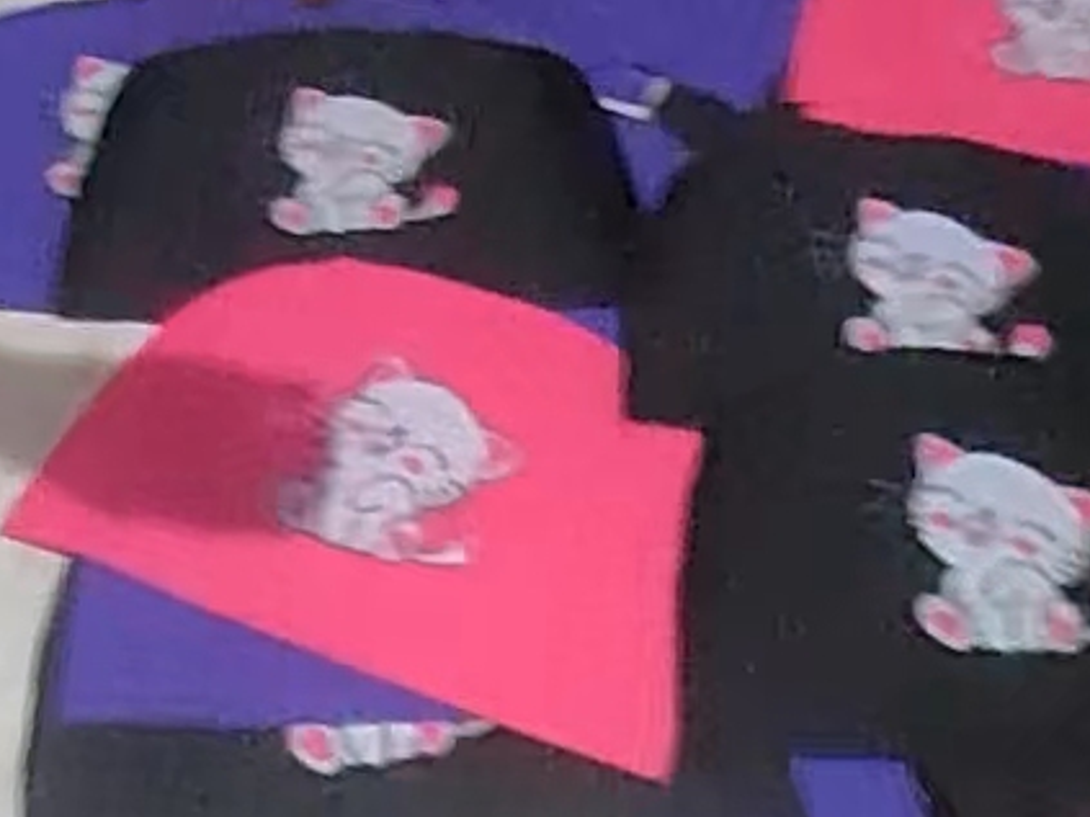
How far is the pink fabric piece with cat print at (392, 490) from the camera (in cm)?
71.1
